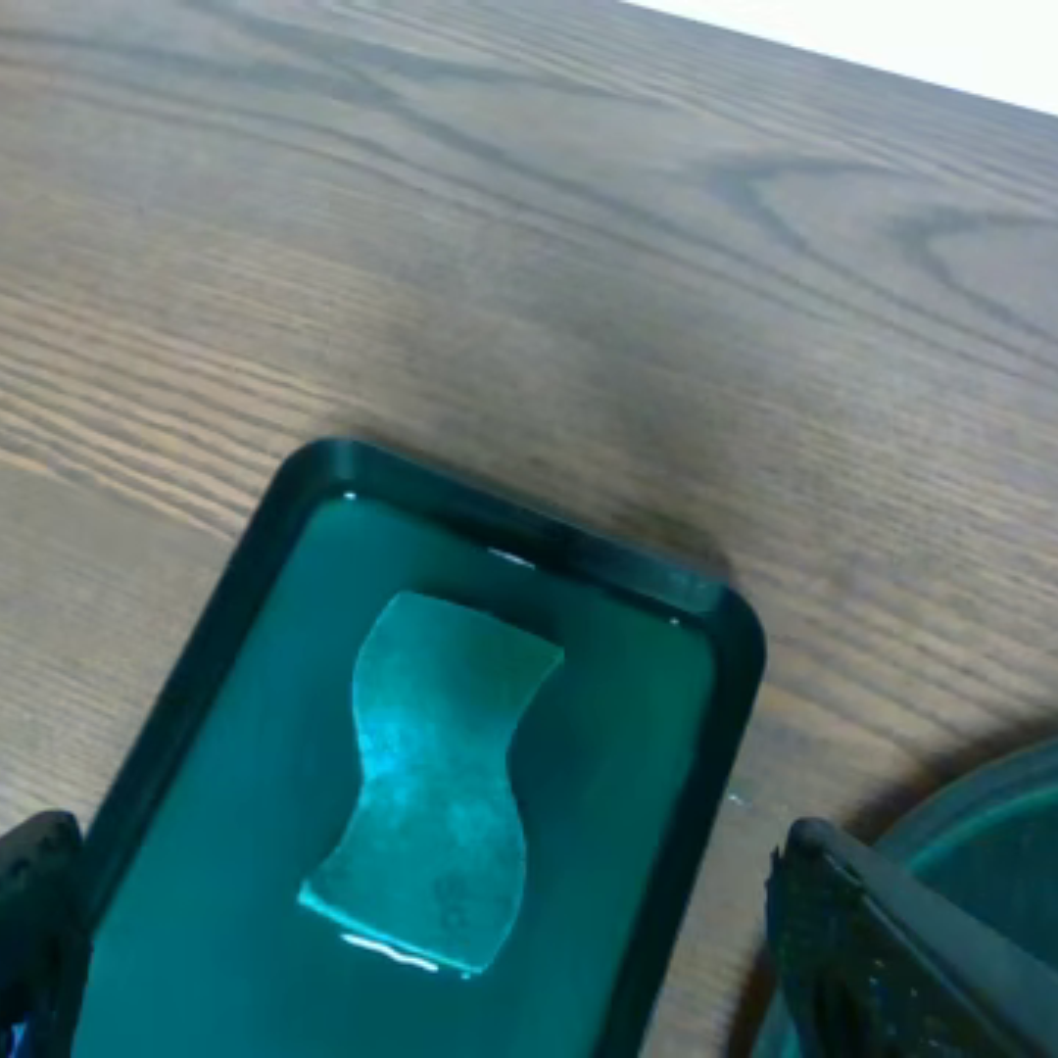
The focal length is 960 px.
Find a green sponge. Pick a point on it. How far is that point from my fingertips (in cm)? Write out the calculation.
Where the fingertips would meet: pixel (420, 868), depth ~ 9.5 cm
Green sponge: pixel (439, 768), depth ~ 32.6 cm
Ahead = object depth - fingertip depth = 32.6 - 9.5 = 23.1 cm
Right of the fingertips ~ 0.4 cm
Down from the fingertips ~ 4.7 cm
Distance = sqrt(ahead**2 + right**2 + down**2) = sqrt(23.1**2 + 0.4**2 + 4.7**2) = 23.6 cm
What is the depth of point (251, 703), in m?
0.363
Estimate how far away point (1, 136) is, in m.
0.472
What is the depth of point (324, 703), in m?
0.363
